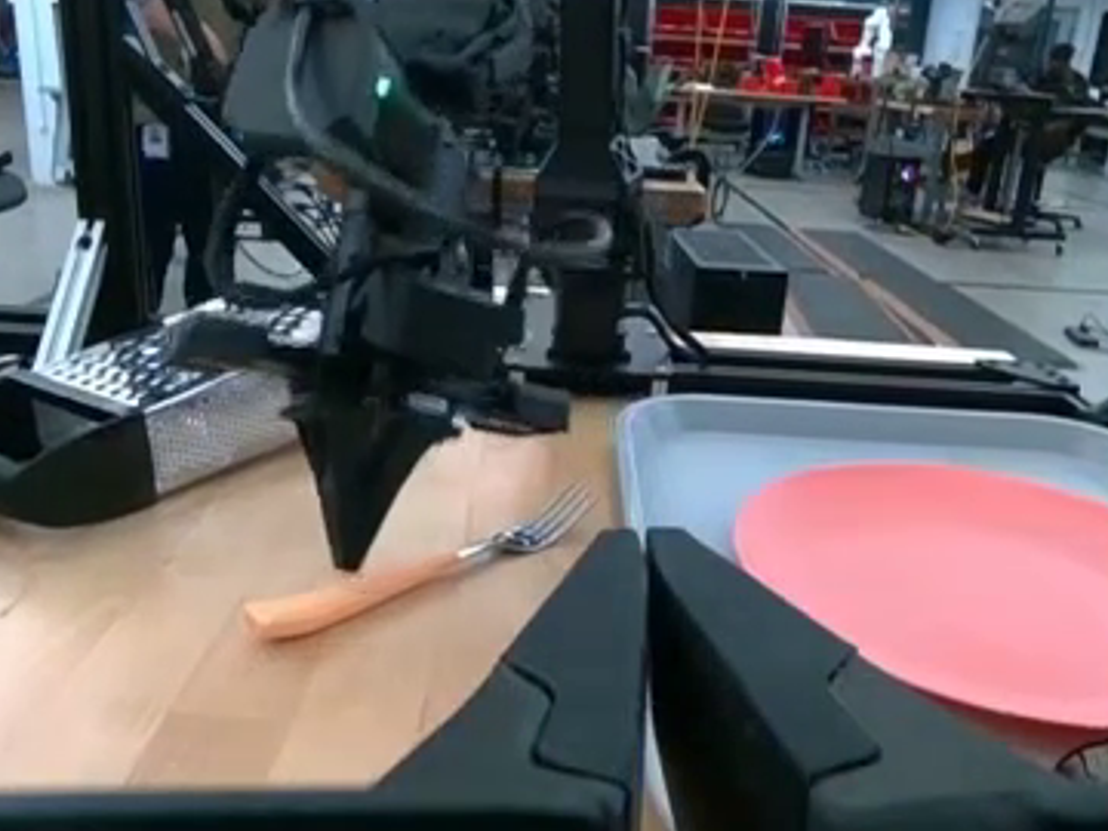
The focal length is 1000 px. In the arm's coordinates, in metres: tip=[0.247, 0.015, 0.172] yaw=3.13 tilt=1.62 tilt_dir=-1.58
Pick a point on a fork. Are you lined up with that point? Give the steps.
Fork: pixel (410, 570)
Spot straight below the gripper: below the picture
Offset right in the picture ~ -0.077 m
Offset up in the picture ~ 0.342 m
Picture right, in the arm's axes = (cos(yaw), sin(yaw)) = (cos(3.13), sin(3.13)) = (-1.000, 0.012)
Picture up, in the arm's axes = (-sin(yaw), cos(yaw)) = (-0.012, -1.000)
Move = offset right * picture right + offset up * picture up = -0.077 * (-1.000, 0.012) + 0.342 * (-0.012, -1.000) = (0.073, -0.343) m
Goal = tip + move = (0.247, 0.015) + (0.073, -0.343) = (0.320, -0.328) m
Distance to move = sqrt(0.073**2 + (-0.343)**2) = 0.351 m
Lined up (within 0.02 m)? 0.351 >= 0.02, so no
